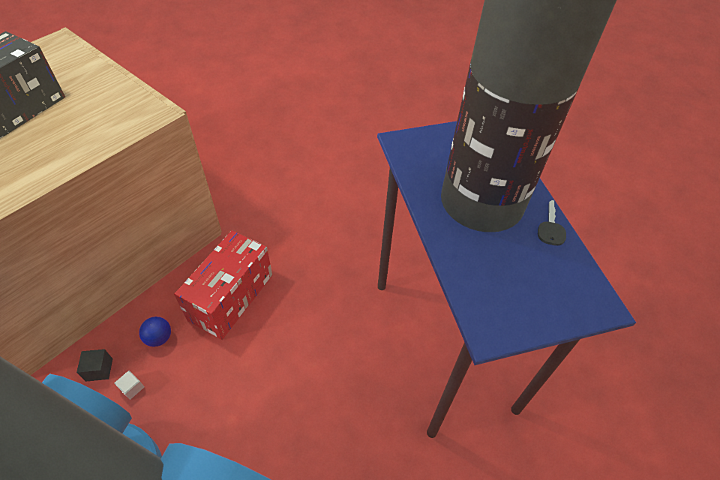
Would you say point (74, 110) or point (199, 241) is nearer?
point (74, 110)

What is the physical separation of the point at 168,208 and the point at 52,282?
17.6 centimetres

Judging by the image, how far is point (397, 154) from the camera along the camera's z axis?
57.2 cm

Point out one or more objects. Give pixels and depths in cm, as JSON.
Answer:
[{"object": "key", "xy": [551, 229], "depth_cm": 50.7}, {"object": "ball", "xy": [154, 331], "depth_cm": 71.1}]

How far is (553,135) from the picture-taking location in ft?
1.379

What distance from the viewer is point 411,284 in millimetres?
817

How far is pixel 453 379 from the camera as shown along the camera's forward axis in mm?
522

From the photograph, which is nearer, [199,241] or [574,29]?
[574,29]

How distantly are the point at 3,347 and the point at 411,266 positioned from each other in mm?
580

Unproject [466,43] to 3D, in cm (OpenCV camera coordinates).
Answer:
(26.4, -48.4, 125.3)

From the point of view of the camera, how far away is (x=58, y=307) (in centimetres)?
67.9

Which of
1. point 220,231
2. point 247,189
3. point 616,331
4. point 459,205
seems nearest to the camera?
point 459,205

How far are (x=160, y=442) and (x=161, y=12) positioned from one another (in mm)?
1094

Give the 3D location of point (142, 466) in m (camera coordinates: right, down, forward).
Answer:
(-0.131, 0.136, 0.305)

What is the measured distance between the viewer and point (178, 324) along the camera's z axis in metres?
0.762

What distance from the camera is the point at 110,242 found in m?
0.689

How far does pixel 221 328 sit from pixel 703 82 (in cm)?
120.1

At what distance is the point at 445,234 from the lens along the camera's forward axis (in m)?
0.503
